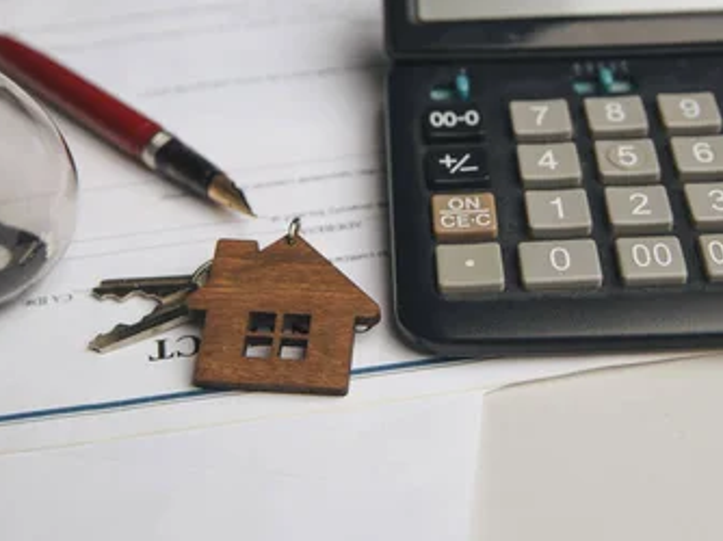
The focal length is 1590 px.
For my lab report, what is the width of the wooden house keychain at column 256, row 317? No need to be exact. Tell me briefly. It measures about 4 cm.
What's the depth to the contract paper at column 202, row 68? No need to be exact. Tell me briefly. About 47 cm.
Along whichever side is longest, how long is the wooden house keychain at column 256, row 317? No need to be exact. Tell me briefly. Roughly 7 cm at its longest.
